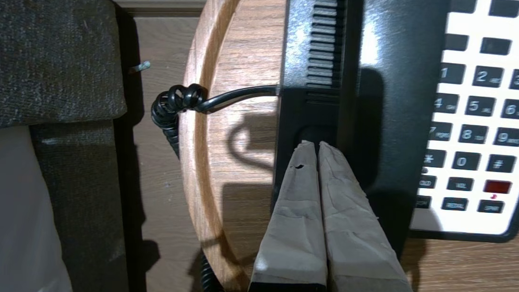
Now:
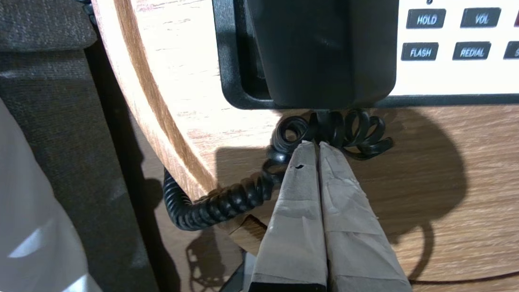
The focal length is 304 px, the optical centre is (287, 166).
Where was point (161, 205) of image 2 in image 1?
[153, 268]
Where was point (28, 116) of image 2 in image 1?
[56, 179]
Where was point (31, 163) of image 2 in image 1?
[50, 223]
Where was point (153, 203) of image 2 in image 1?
[147, 266]
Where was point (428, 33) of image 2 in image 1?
[425, 191]
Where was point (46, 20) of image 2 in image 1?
[91, 97]
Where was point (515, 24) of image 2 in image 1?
[484, 190]
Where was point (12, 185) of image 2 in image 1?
[29, 244]
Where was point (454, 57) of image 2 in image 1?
[442, 207]
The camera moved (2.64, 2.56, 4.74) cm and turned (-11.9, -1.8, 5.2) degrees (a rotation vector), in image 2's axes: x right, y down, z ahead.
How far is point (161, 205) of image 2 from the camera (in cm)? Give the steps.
Match in image 1: (153, 268)
Lens distortion: small
Without the rotation = (153, 268) rotated by (11.9, 1.8, -5.2) degrees = (177, 211)
Disparity in x = 177 - 161 = 16 px
Pixels from centre = 177 - 287 = -110 px
Depth = (focal length * move right - pixels from centre * move ahead) / disparity = (304 * 2.64 - (-110) * 4.74) / 16 = (802.56 - (-521.4)) / 16 = 1323.96 / 16 = 82.7 cm
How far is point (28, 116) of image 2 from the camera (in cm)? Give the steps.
Match in image 1: (56, 179)
Lens distortion: small
Without the rotation = (56, 179) rotated by (11.9, 1.8, -5.2) degrees = (69, 136)
Disparity in x = 69 - 28 = 41 px
Pixels from centre = 69 - 287 = -218 px
Depth = (focal length * move right - pixels from centre * move ahead) / disparity = (304 * 2.64 - (-218) * 4.74) / 41 = (802.56 - (-1033.32)) / 41 = 1835.88 / 41 = 44.8 cm
